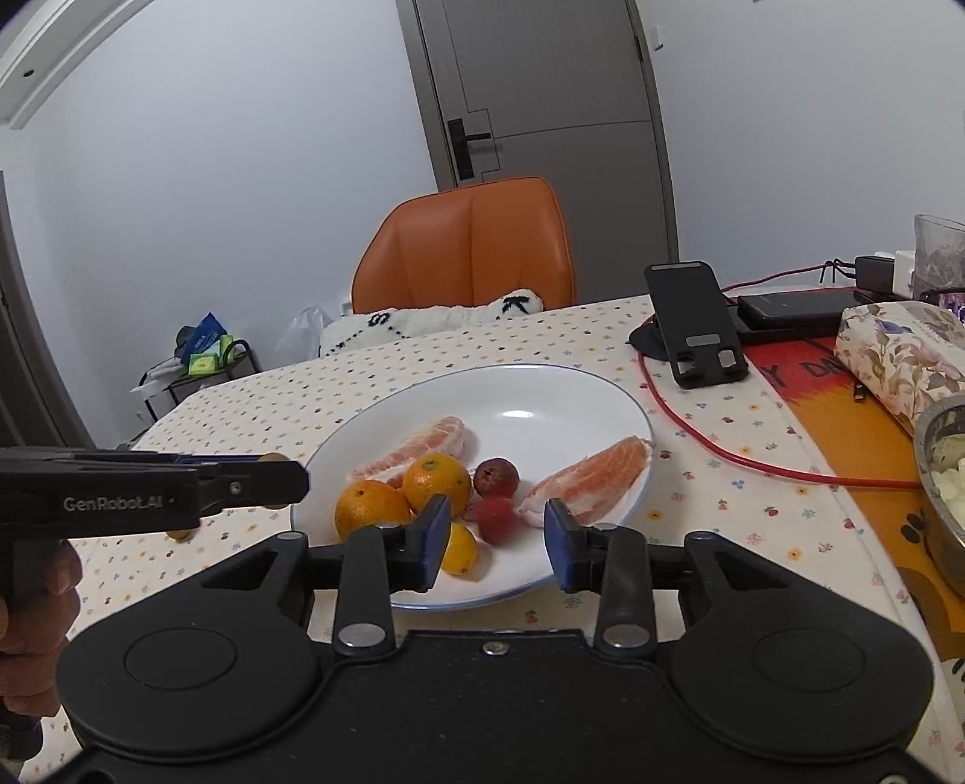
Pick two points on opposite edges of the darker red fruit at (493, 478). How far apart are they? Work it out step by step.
Real size: about 2.5 cm
Edge pixels: (473, 478), (519, 478)
Size in the image = 519 - 473 = 46 px
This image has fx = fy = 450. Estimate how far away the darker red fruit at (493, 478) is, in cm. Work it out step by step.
Depth = focal length * real size / size in the image = 450 * 2.5 / 46 = 24.5 cm
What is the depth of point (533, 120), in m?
1.414
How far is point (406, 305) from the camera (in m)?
0.877
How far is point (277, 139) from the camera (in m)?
1.413
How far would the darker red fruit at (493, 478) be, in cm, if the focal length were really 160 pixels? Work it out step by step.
Depth = focal length * real size / size in the image = 160 * 2.5 / 46 = 8.7 cm
